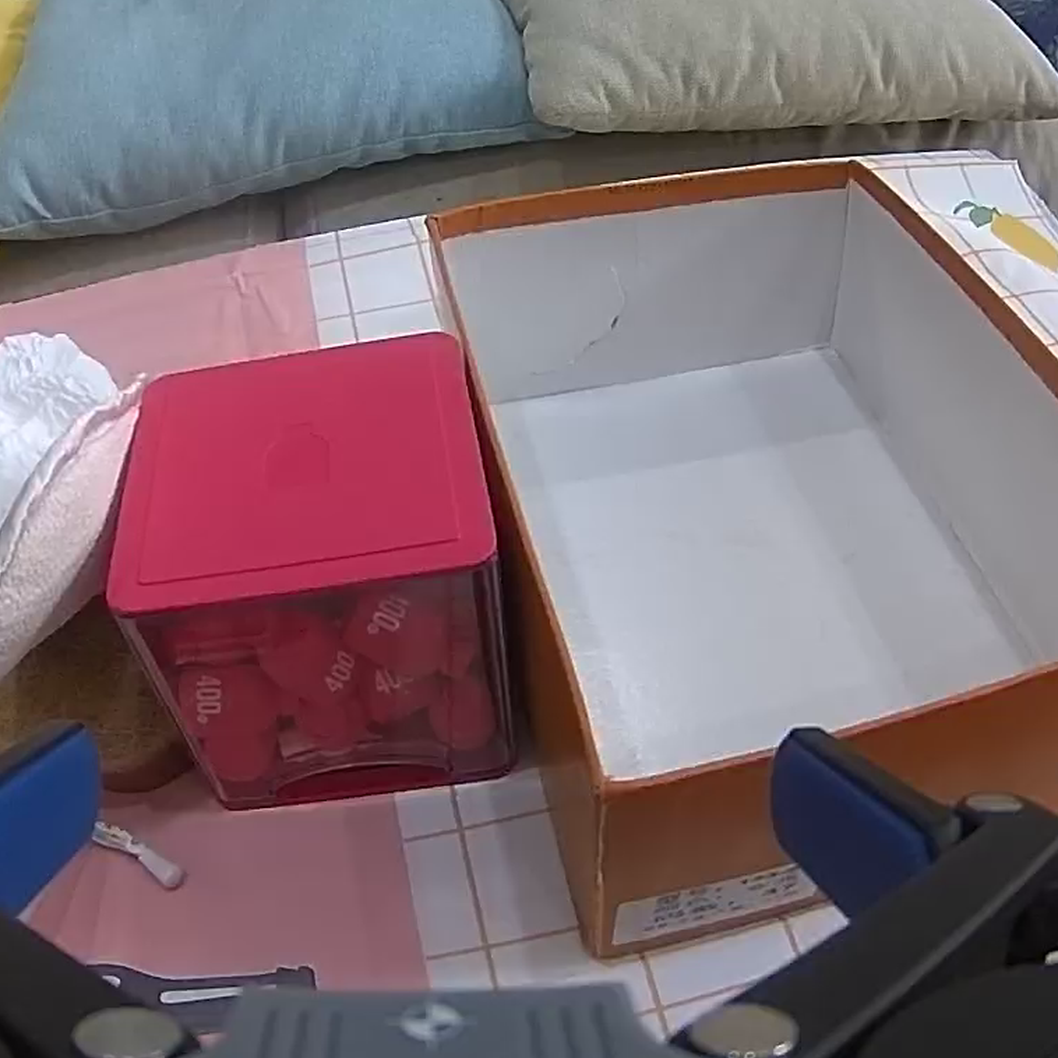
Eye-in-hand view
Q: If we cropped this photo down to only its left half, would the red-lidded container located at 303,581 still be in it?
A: yes
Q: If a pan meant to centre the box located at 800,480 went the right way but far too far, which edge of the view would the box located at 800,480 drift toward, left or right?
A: left
